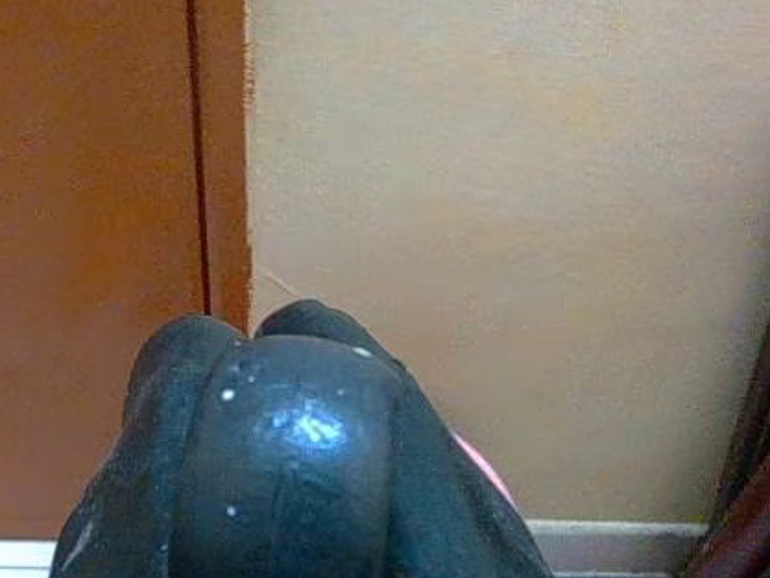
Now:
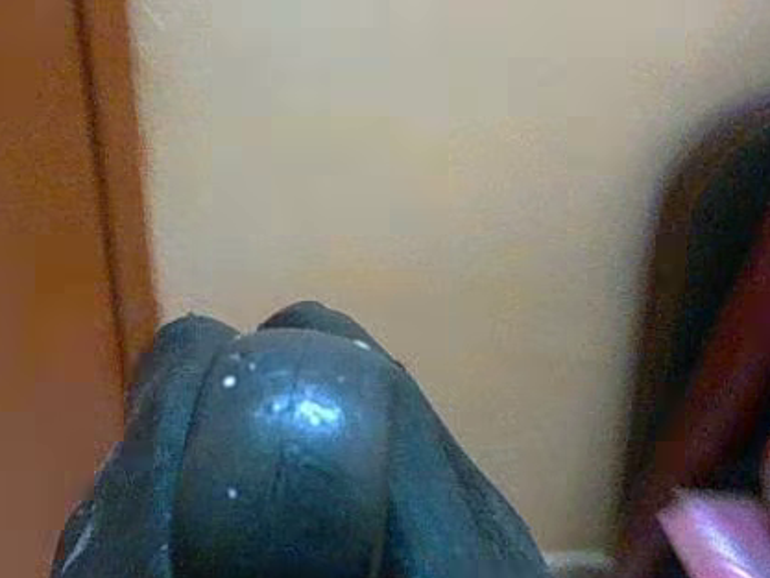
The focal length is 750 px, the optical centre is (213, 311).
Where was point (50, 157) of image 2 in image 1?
[144, 85]
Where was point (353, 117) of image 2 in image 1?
[485, 47]
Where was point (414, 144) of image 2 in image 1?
[550, 80]
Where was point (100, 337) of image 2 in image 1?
[182, 282]
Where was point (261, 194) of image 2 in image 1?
[372, 133]
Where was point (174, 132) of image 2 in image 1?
[282, 59]
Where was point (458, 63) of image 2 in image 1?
out of view
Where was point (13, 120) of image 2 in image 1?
[107, 42]
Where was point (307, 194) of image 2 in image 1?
[423, 134]
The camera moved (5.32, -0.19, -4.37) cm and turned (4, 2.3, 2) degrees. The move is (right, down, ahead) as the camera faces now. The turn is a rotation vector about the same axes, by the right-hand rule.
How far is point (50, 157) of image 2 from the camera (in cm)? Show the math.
Match in image 1: (144, 85)
Lens distortion: small
Corrected for the turn = (144, 85) rotated by (-4, -2.3, -2) degrees = (108, 143)
Parallax in x = 108 - 50 = 58 px
Pixels from centre = 108 - 213 = -105 px
Depth = (focal length * move right - pixels from centre * move ahead) / parallax = (750 * 5.32 - (-105) * (-4.37)) / 58 = (3990 - 458.85) / 58 = 3531.15 / 58 = 60.9 cm
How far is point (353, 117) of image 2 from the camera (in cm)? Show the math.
Match in image 1: (485, 47)
Lens distortion: small
Corrected for the turn = (485, 47) rotated by (-4, -2.3, -2) degrees = (438, 99)
Parallax in x = 438 - 353 = 85 px
Pixels from centre = 438 - 213 = 225 px
Depth = (focal length * move right - pixels from centre * move ahead) / parallax = (750 * 5.32 - 225 * (-4.37)) / 85 = (3990 - (-983.25)) / 85 = 4973.25 / 85 = 58.5 cm
